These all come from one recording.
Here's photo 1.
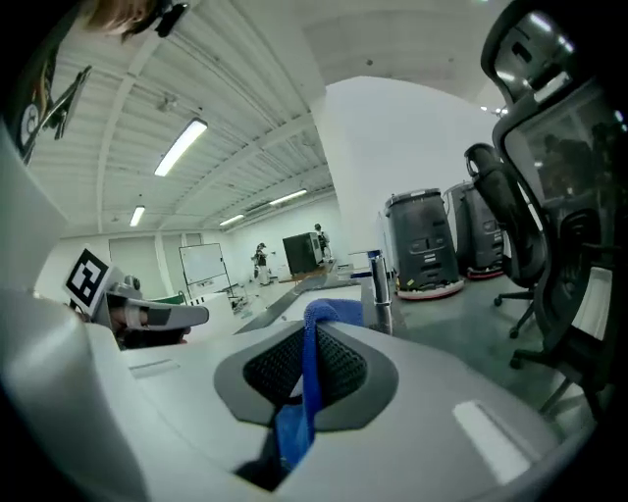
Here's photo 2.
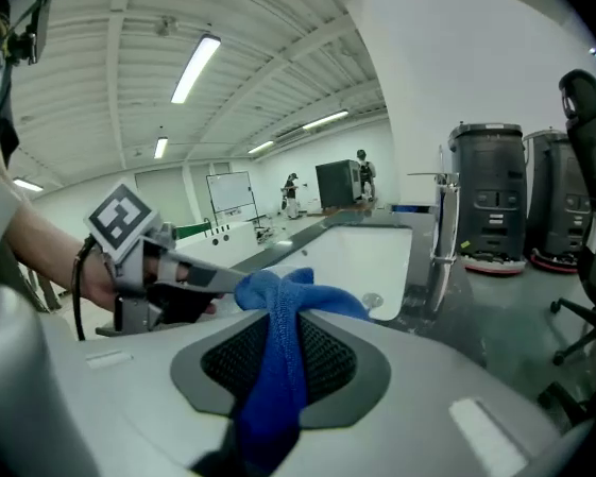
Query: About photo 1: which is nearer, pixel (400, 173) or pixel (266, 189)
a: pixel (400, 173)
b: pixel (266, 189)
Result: a
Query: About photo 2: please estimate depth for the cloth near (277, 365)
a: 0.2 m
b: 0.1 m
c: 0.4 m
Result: b
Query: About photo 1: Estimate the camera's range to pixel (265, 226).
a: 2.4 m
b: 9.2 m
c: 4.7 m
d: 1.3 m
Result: c
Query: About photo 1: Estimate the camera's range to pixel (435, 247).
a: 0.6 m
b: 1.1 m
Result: b
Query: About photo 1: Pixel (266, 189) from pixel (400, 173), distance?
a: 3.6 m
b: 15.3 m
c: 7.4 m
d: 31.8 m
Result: a
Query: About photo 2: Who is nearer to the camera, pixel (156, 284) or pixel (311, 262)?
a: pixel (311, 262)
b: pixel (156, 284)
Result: b
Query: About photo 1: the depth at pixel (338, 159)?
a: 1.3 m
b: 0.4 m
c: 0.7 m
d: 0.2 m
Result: a
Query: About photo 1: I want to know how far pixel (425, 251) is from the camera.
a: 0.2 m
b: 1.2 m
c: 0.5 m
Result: b
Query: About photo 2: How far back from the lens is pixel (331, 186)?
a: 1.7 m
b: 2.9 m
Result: a
